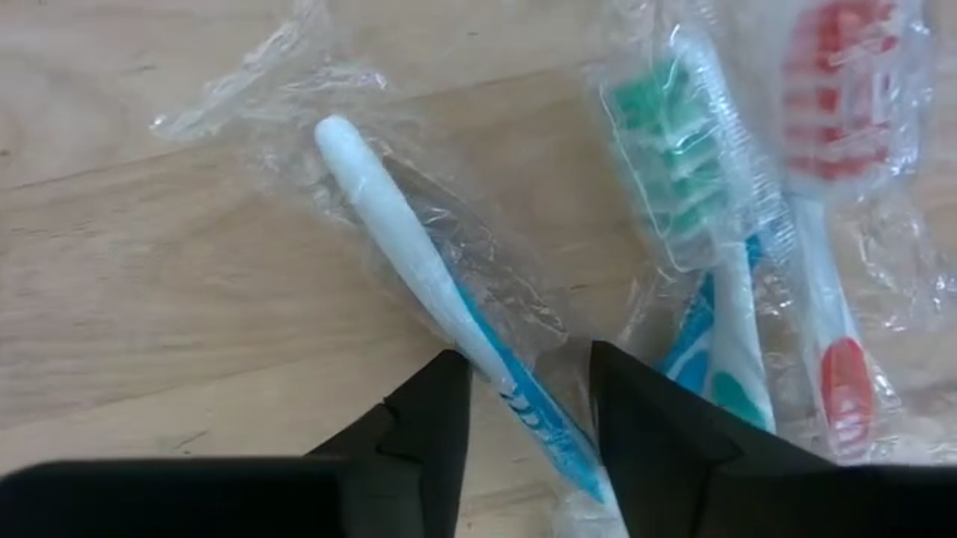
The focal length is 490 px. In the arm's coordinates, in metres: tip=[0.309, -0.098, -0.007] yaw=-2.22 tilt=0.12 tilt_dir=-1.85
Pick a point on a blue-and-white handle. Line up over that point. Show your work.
Blue-and-white handle: pixel (522, 411)
Spot straight below the gripper: (527, 358)
Gap right in the image ≈ -0.003 m
Gap up in the image ≈ -0.010 m
Image right, in the arm's axes = (cos(yaw), sin(yaw)) = (cos(-2.22), sin(-2.22)) = (-0.605, -0.797)
Image up, in the arm's axes = (-sin(yaw), cos(yaw)) = (0.797, -0.605)
Move = gap right × image right + gap up × image up = -0.003 × (-0.605, -0.797) + (-0.010) × (0.797, -0.605) = (-0.006, 0.008) m
Target = tip + move = (0.309, -0.098) + (-0.006, 0.008) = (0.303, -0.090) m
Distance to move = √((-0.006)² + 0.008²) = 0.010 m
Already lined up (within 0.02 m)? 0.010 < 0.02, so yes
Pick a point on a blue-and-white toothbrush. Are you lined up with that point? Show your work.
Blue-and-white toothbrush: pixel (426, 284)
Spot straight below the gripper: (527, 358)
Gap right in the image ≈ -0.023 m
Gap up in the image ≈ 0.018 m
Image right, in the arm's axes = (cos(yaw), sin(yaw)) = (cos(-2.22), sin(-2.22)) = (-0.605, -0.797)
Image up, in the arm's axes = (-sin(yaw), cos(yaw)) = (0.797, -0.605)
Move = gap right × image right + gap up × image up = -0.023 × (-0.605, -0.797) + 0.018 × (0.797, -0.605) = (0.028, 0.007) m
Target = tip + move = (0.309, -0.098) + (0.028, 0.007) = (0.337, -0.091) m
Distance to move = √(0.028² + 0.007²) = 0.029 m
Lined up (within 0.02 m)? 0.029 ≥ 0.02, so no
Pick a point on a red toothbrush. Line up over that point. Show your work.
Red toothbrush: pixel (817, 257)
Spot straight below the gripper: (527, 358)
Gap right in the image ≈ 0.068 m
Gap up in the image ≈ 0.021 m
Image right, in the arm's axes = (cos(yaw), sin(yaw)) = (cos(-2.22), sin(-2.22)) = (-0.605, -0.797)
Image up, in the arm's axes = (-sin(yaw), cos(yaw)) = (0.797, -0.605)
Move = gap right × image right + gap up × image up = 0.068 × (-0.605, -0.797) + 0.021 × (0.797, -0.605) = (-0.024, -0.067) m
Target = tip + move = (0.309, -0.098) + (-0.024, -0.067) = (0.285, -0.165) m
Distance to move = √((-0.024)² + (-0.067)²) = 0.071 m
Already lined up (within 0.02 m)? 0.071 ≥ 0.02, so no
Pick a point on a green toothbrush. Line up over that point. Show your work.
Green toothbrush: pixel (696, 150)
Spot straight below the gripper: (527, 358)
Gap right in the image ≈ 0.037 m
Gap up in the image ≈ 0.046 m
Image right, in the arm's axes = (cos(yaw), sin(yaw)) = (cos(-2.22), sin(-2.22)) = (-0.605, -0.797)
Image up, in the arm's axes = (-sin(yaw), cos(yaw)) = (0.797, -0.605)
Move = gap right × image right + gap up × image up = 0.037 × (-0.605, -0.797) + 0.046 × (0.797, -0.605) = (0.014, -0.057) m
Target = tip + move = (0.309, -0.098) + (0.014, -0.057) = (0.323, -0.155) m
Distance to move = √(0.014² + (-0.057)²) = 0.059 m
Already lined up (within 0.02 m)? 0.059 ≥ 0.02, so no
